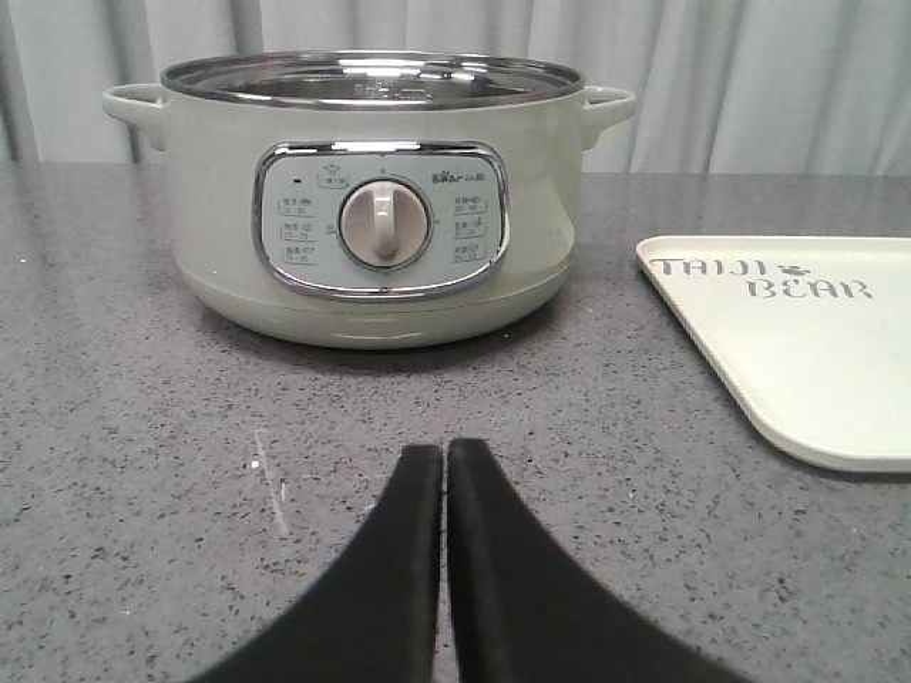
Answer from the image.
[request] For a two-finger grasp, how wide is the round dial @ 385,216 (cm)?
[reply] Around 3.9 centimetres, I'd say.
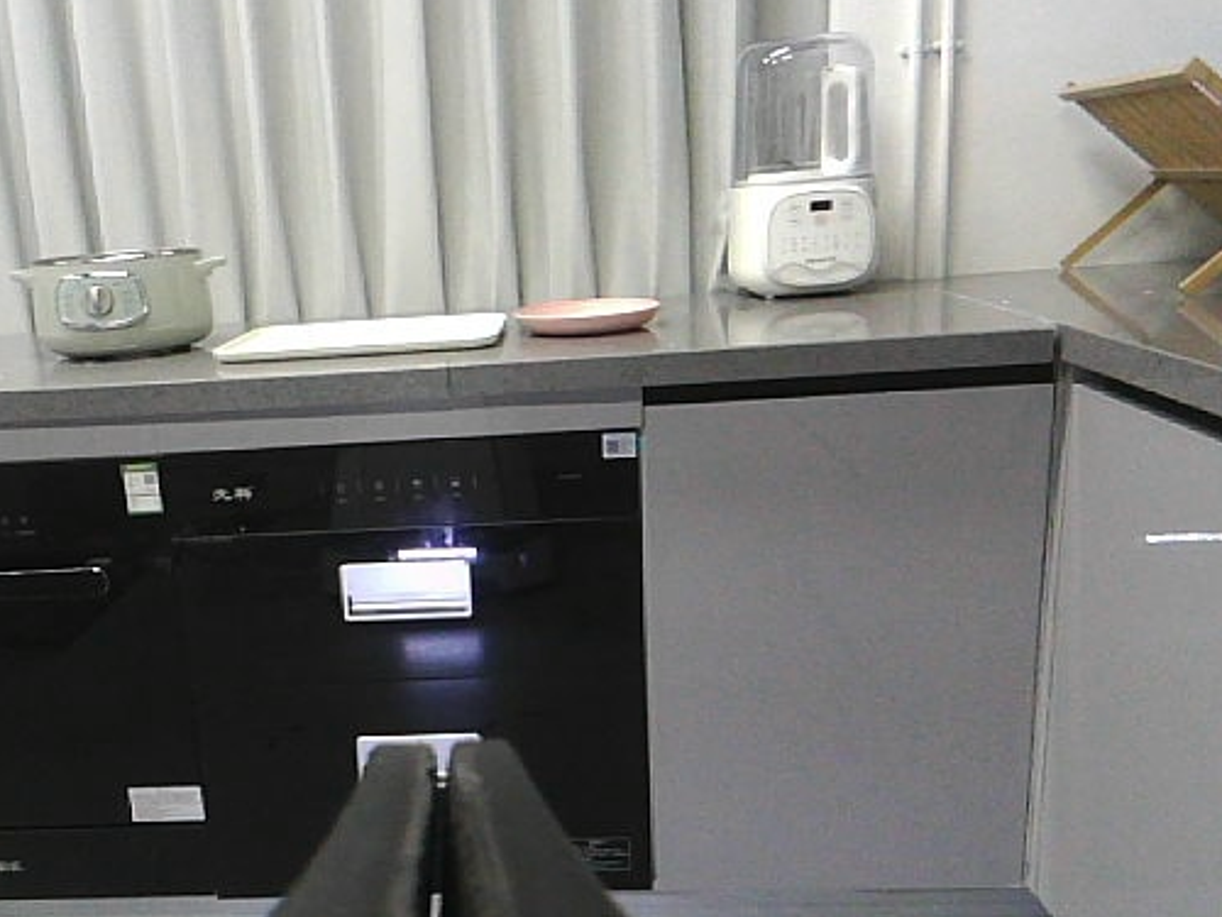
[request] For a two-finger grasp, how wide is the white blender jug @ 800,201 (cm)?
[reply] Around 21.6 centimetres, I'd say.
